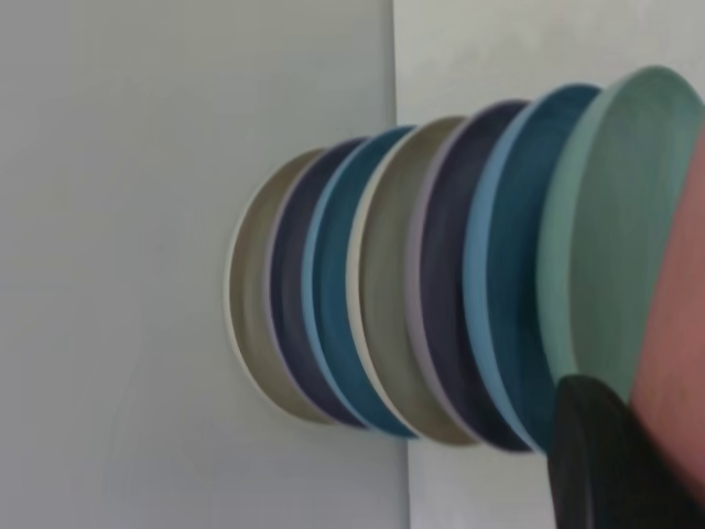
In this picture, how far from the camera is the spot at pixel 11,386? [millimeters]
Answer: 364 millimeters from the camera.
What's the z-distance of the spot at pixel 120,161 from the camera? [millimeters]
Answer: Approximately 409 millimeters.
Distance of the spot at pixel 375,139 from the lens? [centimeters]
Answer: Roughly 39.2 centimeters.
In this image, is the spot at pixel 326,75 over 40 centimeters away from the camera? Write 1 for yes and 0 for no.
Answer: 1
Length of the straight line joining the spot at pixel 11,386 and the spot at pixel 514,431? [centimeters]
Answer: Around 26.4 centimeters, point to point.
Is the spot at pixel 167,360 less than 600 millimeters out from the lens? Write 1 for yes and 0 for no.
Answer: 1
